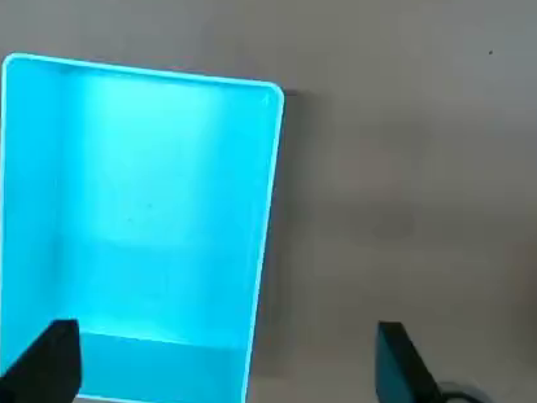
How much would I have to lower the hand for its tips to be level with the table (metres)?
Approximately 0.39m.
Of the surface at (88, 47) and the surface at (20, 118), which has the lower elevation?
The surface at (88, 47).
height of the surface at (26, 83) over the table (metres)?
Approximately 0.07m.
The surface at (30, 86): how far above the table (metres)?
Approximately 0.07m.
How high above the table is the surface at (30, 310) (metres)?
Approximately 0.06m.
